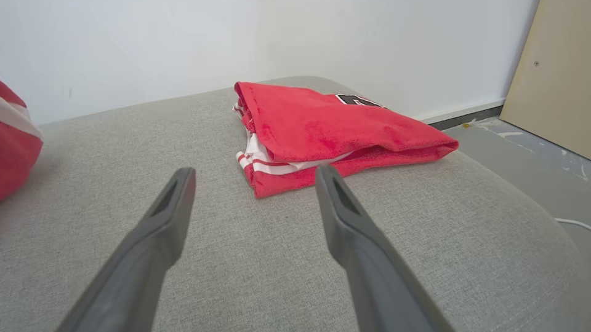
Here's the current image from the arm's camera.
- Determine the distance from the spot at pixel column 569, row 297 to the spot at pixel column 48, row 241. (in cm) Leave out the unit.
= 40.2
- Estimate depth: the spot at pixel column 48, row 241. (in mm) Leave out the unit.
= 228
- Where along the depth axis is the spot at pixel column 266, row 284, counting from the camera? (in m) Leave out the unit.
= 0.215
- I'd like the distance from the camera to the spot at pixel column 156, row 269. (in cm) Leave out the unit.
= 7.2
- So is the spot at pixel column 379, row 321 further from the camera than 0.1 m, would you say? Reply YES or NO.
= NO
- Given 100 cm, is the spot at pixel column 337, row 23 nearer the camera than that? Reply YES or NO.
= YES
